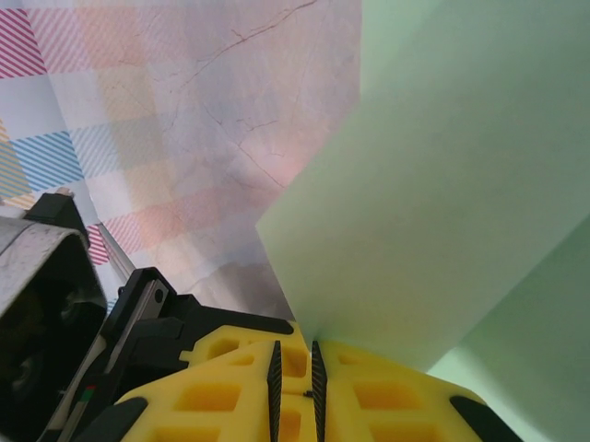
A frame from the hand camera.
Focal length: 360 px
In camera coordinates, the spot at x=499, y=278 has a depth of 8 cm.
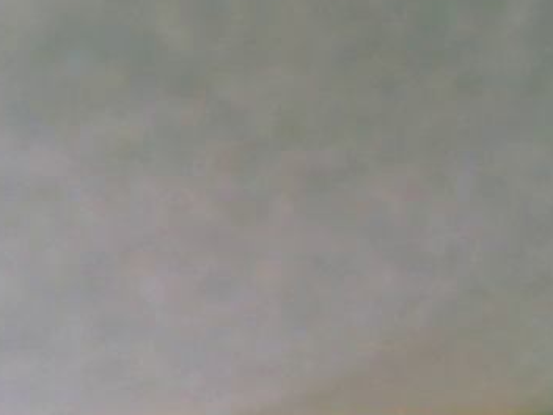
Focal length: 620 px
In camera coordinates, the spot at x=27, y=63 has a depth of 4 cm.
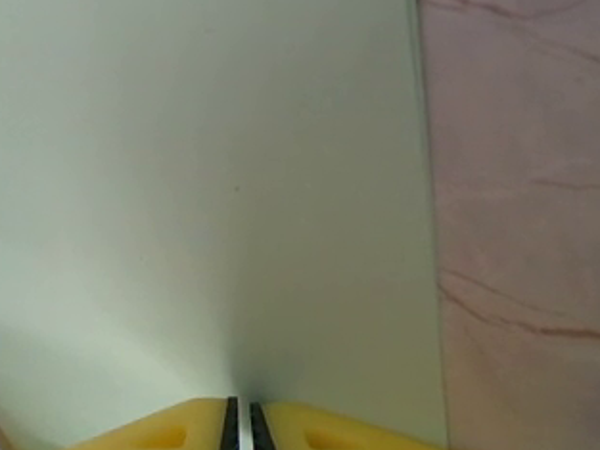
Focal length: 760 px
In camera coordinates, the spot at x=37, y=18 has a depth of 8 cm.
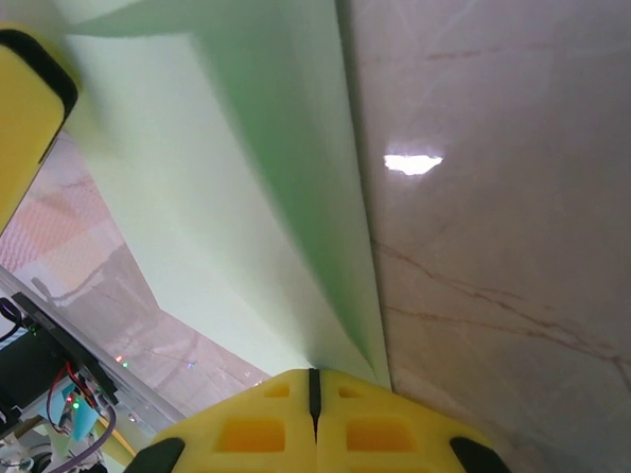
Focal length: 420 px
In camera coordinates, the spot at x=511, y=392 has a depth of 6 cm.
